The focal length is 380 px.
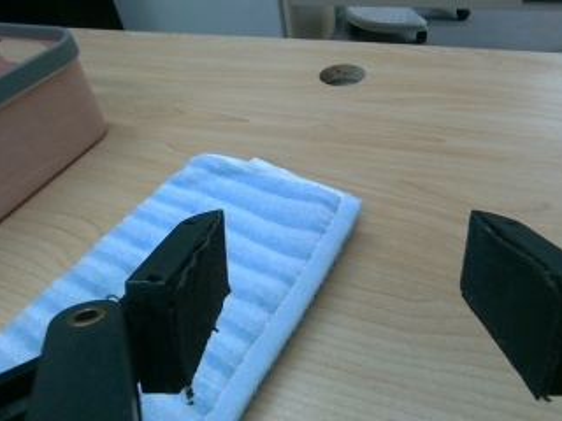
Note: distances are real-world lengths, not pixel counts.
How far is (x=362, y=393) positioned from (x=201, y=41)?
0.486 m

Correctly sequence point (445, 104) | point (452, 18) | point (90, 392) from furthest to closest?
1. point (452, 18)
2. point (445, 104)
3. point (90, 392)

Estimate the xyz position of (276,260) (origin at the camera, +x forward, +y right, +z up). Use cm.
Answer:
(21.9, -0.2, -2.8)

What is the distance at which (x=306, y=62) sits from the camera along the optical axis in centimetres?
43.1

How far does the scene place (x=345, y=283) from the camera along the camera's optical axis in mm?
221

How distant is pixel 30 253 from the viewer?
278 mm

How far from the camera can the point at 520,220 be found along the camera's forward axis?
0.233m

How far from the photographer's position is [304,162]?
11.98 inches

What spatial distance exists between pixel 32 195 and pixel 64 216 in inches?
1.91

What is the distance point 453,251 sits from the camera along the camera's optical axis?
22.4 centimetres

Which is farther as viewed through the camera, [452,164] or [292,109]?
[292,109]

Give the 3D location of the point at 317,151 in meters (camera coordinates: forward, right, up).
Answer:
(0.312, 0.030, 0.048)

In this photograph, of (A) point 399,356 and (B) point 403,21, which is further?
(B) point 403,21

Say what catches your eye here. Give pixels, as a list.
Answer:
- towel [230,251]

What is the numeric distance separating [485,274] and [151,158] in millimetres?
305

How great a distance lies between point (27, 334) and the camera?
206 millimetres

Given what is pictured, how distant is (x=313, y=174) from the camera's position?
29.3 cm

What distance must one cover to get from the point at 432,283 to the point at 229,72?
33.5 cm
